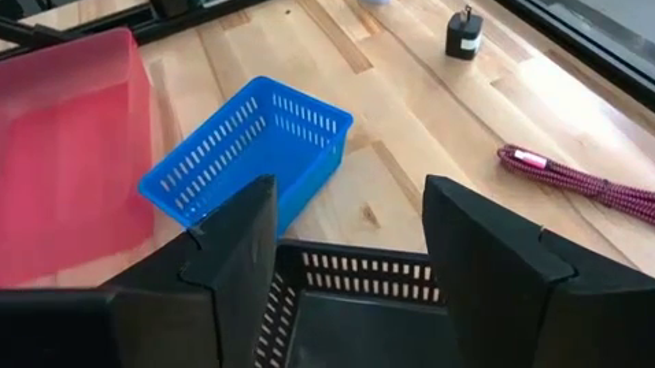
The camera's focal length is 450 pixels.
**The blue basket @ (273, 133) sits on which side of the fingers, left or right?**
left

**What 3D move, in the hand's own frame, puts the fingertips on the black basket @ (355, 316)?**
1.7 centimeters to the right, then 18.4 centimeters down, then 15.0 centimeters forward

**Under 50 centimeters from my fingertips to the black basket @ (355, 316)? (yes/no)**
yes

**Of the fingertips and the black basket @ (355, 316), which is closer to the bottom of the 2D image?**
the black basket @ (355, 316)

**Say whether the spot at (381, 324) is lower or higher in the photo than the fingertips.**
lower

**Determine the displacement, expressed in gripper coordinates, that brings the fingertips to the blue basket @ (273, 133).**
5.4 centimeters to the left, then 11.2 centimeters down, then 31.6 centimeters forward

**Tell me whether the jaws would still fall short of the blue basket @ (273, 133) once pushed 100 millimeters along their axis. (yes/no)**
yes

